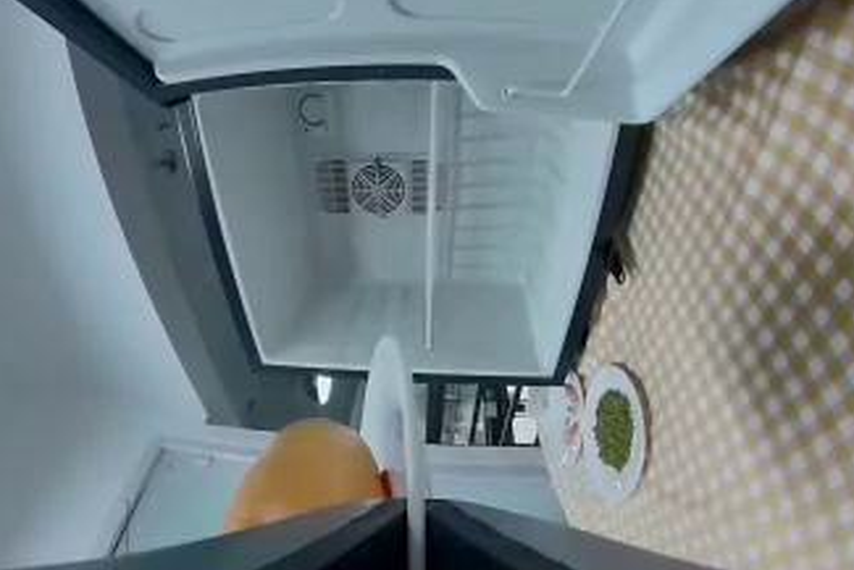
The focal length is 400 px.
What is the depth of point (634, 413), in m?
0.38
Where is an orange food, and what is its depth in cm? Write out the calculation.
Pixel: (316, 463)
Edges: (241, 482), (370, 454)
Apparent size = sqrt((370 - 241)**2 + (482 - 454)**2) = 132 px
True size ~ 4.0 cm
Depth = focal length * true size / apparent size = 400 * 4.0 / 132 = 12.1 cm
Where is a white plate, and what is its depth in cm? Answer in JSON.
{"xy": [613, 487], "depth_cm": 41.5}
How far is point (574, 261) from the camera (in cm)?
46.4
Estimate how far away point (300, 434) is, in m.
0.12
